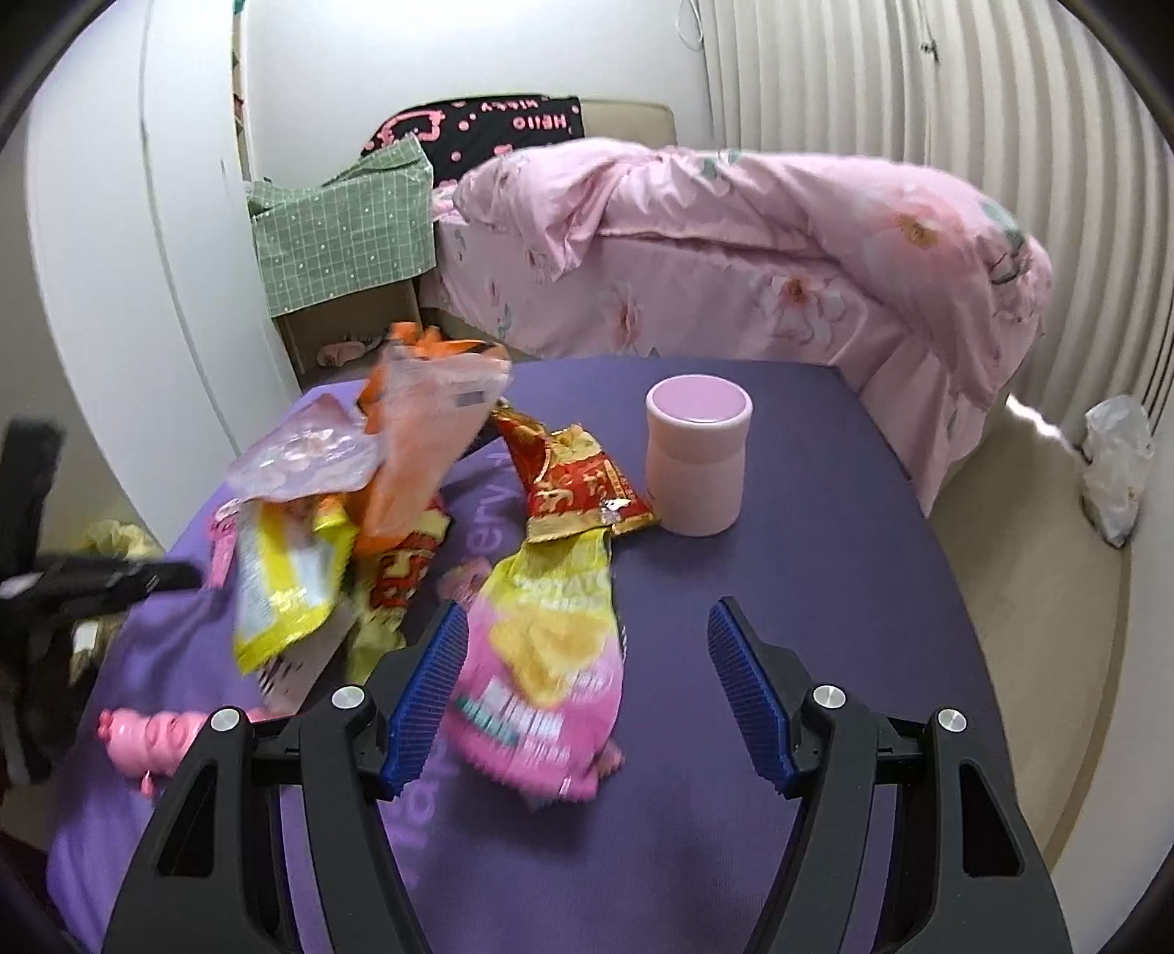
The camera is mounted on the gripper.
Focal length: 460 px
Please tell me the depth of the pink-lidded cup located at (698, 415) as seen from the camera. In cm, please. Number only.
19.3
Please tell me the depth of the orange wrapper located at (577, 492) as seen from the camera. In cm, please. Number only.
21.2
Please tell me the depth of the pink quilt located at (886, 273) as seen from the camera. In cm, please. Number only.
28.5
What's the end-to-end length of the pink-lidded cup located at (698, 415) in cm? Number only.
8.1
How about the pink-lidded cup located at (698, 415), does it exceed 1.9cm across? True or false?
true
